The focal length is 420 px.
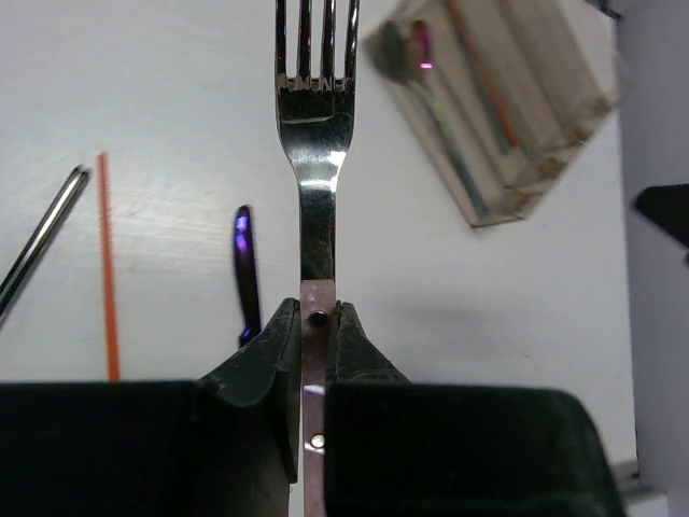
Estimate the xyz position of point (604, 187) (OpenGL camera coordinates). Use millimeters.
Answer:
(384, 107, -599)

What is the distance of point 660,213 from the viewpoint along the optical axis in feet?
0.695

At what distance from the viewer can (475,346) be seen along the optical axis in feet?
1.455

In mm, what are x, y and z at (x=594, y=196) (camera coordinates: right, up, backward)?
(361, 92, -585)

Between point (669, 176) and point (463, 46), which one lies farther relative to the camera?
point (669, 176)

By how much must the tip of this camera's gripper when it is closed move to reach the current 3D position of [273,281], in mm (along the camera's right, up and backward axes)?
(-45, 1, -191)

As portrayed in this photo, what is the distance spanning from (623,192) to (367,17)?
0.524 metres

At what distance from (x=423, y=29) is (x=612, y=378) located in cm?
50.6

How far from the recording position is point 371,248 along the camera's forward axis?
390 millimetres

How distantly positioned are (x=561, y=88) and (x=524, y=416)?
0.616 metres

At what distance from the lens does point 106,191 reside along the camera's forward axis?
0.286m

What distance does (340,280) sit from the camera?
0.370 meters

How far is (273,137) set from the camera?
1.152ft

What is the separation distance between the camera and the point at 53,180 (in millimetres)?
272

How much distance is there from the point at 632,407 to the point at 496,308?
30.9 cm

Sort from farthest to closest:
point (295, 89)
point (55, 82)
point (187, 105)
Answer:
point (187, 105), point (55, 82), point (295, 89)

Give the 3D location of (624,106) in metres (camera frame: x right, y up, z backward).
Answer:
(0.477, 0.258, -0.690)

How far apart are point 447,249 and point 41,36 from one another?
0.374m

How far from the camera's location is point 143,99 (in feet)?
0.996

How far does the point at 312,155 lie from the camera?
123 mm

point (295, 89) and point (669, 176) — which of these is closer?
point (295, 89)

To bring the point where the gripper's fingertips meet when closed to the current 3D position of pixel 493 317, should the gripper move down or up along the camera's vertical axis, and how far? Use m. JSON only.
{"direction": "down", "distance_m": 0.043}

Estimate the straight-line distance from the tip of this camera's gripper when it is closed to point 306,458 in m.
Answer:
0.050

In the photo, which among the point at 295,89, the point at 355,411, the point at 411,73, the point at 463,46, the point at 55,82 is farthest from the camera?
the point at 463,46

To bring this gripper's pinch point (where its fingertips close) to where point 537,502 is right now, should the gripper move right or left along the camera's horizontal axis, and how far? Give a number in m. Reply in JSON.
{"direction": "right", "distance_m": 0.019}

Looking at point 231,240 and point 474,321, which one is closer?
point 231,240

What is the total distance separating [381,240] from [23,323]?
27.9 centimetres
